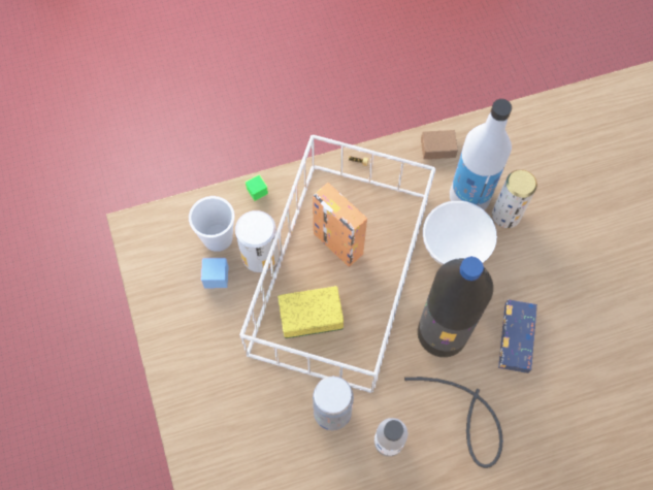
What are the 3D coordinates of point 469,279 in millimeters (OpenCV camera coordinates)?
(198, 47, 1139)

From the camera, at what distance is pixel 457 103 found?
2.538 metres

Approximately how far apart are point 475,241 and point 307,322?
13.39 inches

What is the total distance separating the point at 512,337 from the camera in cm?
139.1

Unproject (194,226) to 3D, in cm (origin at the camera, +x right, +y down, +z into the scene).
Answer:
(-22.5, -3.2, 141.8)

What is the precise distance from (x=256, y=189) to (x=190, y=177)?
984 mm

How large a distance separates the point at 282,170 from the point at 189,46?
122.8 cm

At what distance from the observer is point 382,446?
4.200ft

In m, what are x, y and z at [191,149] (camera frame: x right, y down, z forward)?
(-0.401, -0.285, 2.472)

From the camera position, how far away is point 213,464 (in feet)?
4.376

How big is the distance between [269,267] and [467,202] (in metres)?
0.367

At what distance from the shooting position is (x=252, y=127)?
2.502 meters

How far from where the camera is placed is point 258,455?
4.395 ft

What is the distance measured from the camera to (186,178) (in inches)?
95.79

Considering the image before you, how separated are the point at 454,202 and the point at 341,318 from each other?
0.953 feet

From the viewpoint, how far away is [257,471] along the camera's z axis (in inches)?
52.34

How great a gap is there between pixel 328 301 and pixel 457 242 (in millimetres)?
265

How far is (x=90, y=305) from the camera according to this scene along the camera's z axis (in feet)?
7.480
